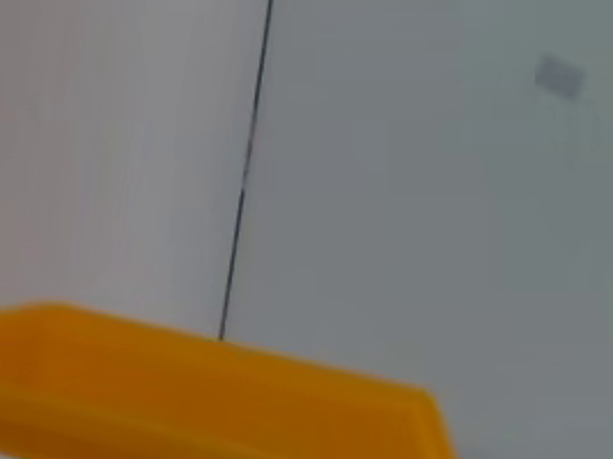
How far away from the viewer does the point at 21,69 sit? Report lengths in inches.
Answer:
It's about 27.3 in away.
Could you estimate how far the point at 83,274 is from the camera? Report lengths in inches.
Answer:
Maybe 30.7 in.
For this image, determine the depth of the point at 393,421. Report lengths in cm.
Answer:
55.4 cm, roughly.
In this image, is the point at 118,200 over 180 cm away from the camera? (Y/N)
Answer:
N
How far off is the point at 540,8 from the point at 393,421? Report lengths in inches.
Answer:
I get 15.2 in.
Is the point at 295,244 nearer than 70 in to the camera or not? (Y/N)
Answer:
Y
